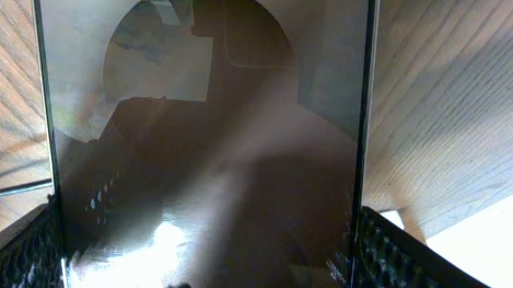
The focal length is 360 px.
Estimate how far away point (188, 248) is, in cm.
9.6
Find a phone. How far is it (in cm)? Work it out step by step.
Position in the image: (207, 0)
Endpoints: (45, 99), (368, 99)
Size in pixels = 368 - 45 = 323 px
Real size ≈ 8.1 cm
Distance from the camera = focal length * real size / size in pixels = 360 * 8.1 / 323 = 9.0 cm
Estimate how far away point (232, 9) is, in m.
0.084
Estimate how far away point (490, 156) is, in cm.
36.5
